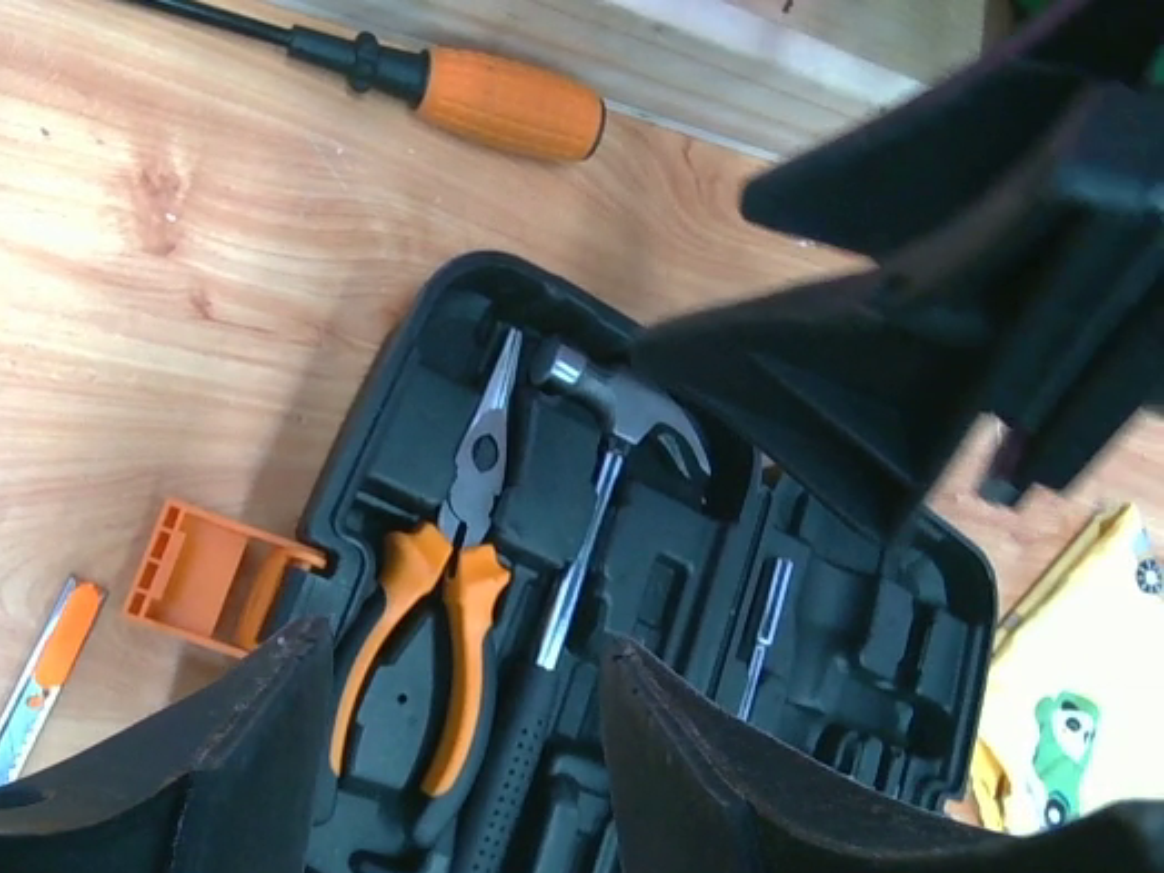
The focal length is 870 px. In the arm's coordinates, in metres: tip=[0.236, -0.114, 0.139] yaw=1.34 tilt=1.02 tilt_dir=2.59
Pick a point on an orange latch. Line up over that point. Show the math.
Orange latch: at (214, 572)
Where the gripper would land: (275, 625)
Error right in the image ≈ -0.019 m
Error up in the image ≈ 0.015 m
Image right, in the arm's axes = (cos(yaw), sin(yaw)) = (cos(1.34), sin(1.34)) = (0.229, 0.973)
Image up, in the arm's axes = (-sin(yaw), cos(yaw)) = (-0.973, 0.229)
Move = error right · image right + error up · image up = -0.019 · (0.229, 0.973) + 0.015 · (-0.973, 0.229) = (-0.019, -0.015) m
Target = tip + move = (0.236, -0.114) + (-0.019, -0.015) = (0.217, -0.129) m
Distance to move = √((-0.019)² + (-0.015)²) = 0.024 m
Lined up before moving (within 0.02 m)? 0.024 ≥ 0.02, so no
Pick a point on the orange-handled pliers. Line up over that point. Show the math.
Orange-handled pliers: at (449, 549)
Where the gripper would land: (275, 625)
Error right in the image ≈ 0.047 m
Error up in the image ≈ 0.023 m
Image right, in the arm's axes = (cos(yaw), sin(yaw)) = (cos(1.34), sin(1.34)) = (0.229, 0.973)
Image up, in the arm's axes = (-sin(yaw), cos(yaw)) = (-0.973, 0.229)
Move = error right · image right + error up · image up = 0.047 · (0.229, 0.973) + 0.023 · (-0.973, 0.229) = (-0.012, 0.051) m
Target = tip + move = (0.236, -0.114) + (-0.012, 0.051) = (0.224, -0.063) m
Distance to move = √((-0.012)² + 0.051²) = 0.052 m
Lined up before moving (within 0.02 m)? 0.052 ≥ 0.02, so no
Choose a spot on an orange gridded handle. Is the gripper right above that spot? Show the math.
Orange gridded handle: at (509, 105)
Where the gripper would land: (275, 625)
Error right in the image ≈ 0.062 m
Error up in the image ≈ 0.166 m
Image right, in the arm's axes = (cos(yaw), sin(yaw)) = (cos(1.34), sin(1.34)) = (0.229, 0.973)
Image up, in the arm's axes = (-sin(yaw), cos(yaw)) = (-0.973, 0.229)
Move = error right · image right + error up · image up = 0.062 · (0.229, 0.973) + 0.166 · (-0.973, 0.229) = (-0.147, 0.098) m
Target = tip + move = (0.236, -0.114) + (-0.147, 0.098) = (0.089, -0.016) m
Distance to move = √((-0.147)² + 0.098²) = 0.177 m
Lined up (within 0.02 m)? 0.177 ≥ 0.02, so no
